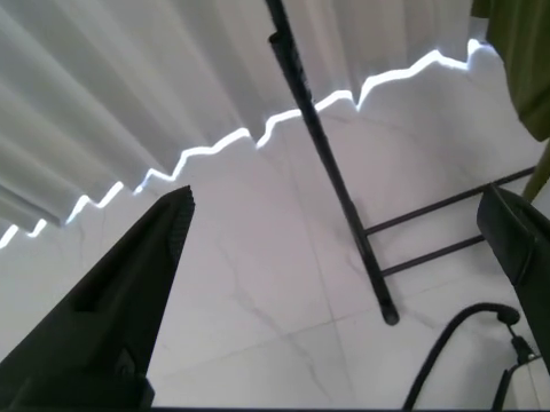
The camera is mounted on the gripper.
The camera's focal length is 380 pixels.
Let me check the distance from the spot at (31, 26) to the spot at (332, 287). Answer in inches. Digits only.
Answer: 43.7
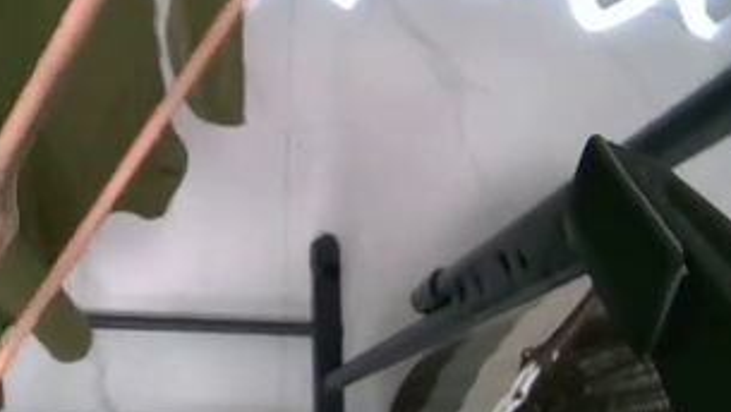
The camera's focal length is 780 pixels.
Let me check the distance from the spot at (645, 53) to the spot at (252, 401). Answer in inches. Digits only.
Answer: 34.5
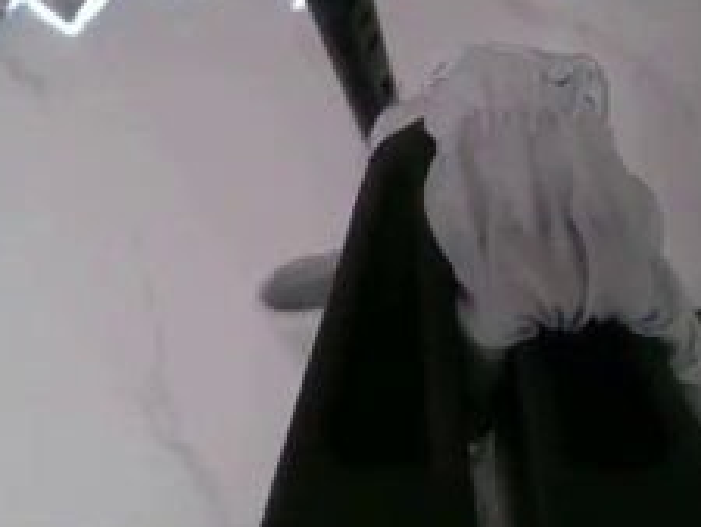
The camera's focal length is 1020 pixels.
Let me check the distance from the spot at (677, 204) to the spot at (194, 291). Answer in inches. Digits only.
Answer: 24.8
